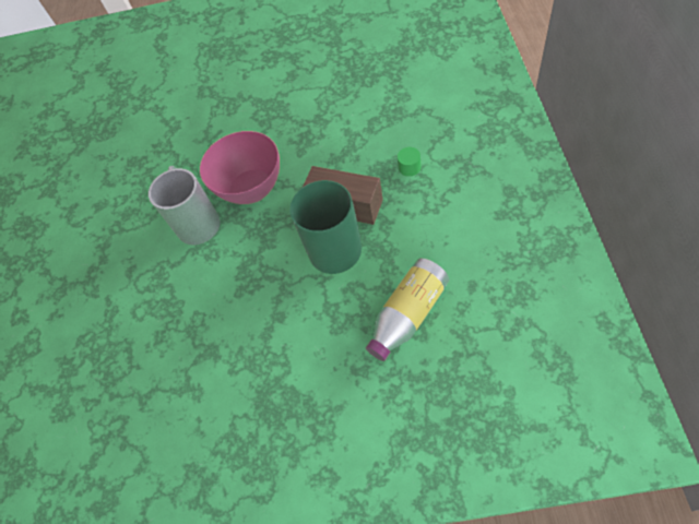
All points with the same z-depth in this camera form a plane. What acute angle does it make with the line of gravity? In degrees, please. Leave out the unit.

60

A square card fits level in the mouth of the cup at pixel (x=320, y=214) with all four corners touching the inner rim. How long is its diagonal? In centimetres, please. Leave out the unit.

8.0

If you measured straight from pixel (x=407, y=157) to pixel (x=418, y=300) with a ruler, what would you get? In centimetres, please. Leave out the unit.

25.6

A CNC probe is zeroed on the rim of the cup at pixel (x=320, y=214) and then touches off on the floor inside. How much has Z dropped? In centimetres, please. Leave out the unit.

11.3

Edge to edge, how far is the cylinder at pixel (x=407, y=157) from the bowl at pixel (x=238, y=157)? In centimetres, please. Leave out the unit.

18.3

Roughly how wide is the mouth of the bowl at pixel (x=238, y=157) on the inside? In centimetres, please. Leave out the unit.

12.2

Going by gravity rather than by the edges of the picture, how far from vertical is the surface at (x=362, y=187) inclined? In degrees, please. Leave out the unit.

90

